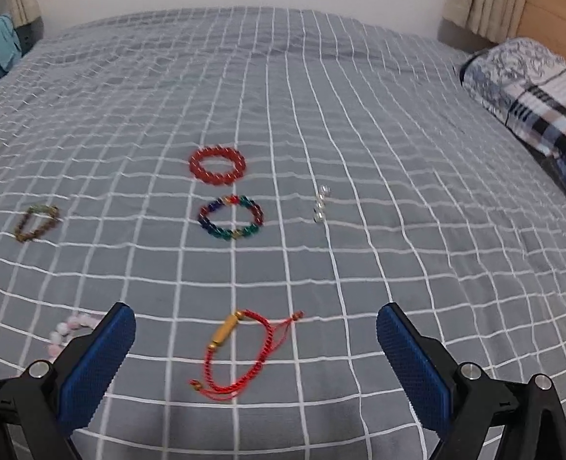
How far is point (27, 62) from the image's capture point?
64.9 cm

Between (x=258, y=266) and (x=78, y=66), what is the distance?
0.857 metres

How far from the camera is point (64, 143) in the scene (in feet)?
1.228

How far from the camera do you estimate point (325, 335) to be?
23.9cm

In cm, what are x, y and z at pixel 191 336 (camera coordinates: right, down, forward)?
(-7.3, 8.6, 22.3)

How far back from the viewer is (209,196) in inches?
12.97

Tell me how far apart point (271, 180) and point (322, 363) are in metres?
0.218

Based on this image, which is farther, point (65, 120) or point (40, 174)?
point (65, 120)

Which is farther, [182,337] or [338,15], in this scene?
[338,15]

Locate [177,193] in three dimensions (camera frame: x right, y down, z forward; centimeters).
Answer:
(-11.9, -4.1, 32.4)

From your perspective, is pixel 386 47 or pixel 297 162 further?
pixel 386 47

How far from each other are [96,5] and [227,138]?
3.524 feet

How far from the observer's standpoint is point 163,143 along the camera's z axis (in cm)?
39.2

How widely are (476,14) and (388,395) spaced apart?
1.269 metres

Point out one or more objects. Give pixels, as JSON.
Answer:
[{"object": "red bead bracelet", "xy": [217, 165]}, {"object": "red cord bracelet", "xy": [239, 358]}]

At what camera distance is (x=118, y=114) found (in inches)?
17.95

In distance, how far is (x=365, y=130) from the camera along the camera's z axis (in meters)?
0.480

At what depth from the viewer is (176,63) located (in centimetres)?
64.9
